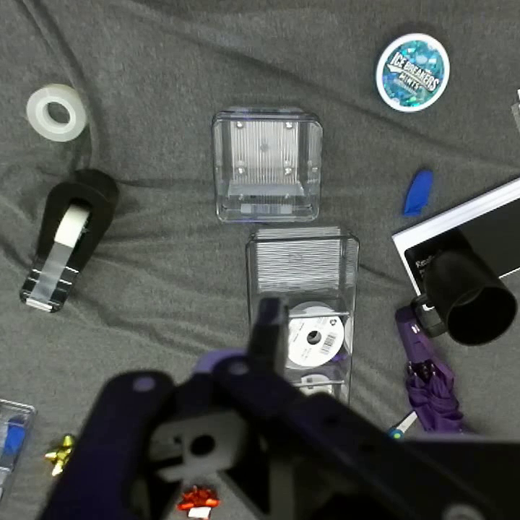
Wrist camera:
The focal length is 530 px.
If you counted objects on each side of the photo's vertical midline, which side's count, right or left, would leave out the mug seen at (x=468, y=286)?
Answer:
left
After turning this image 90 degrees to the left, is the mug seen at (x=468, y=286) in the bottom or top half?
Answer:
top
